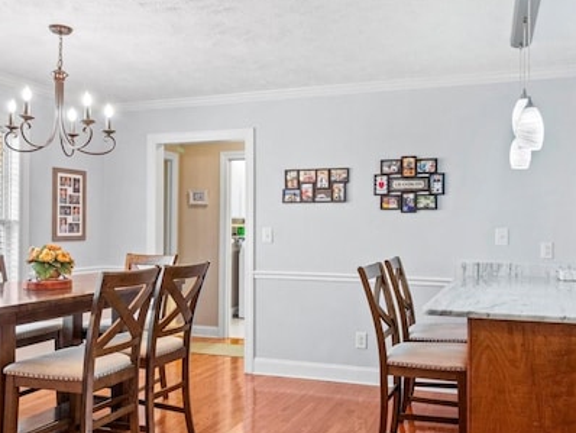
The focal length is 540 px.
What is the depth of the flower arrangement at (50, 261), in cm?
297.7
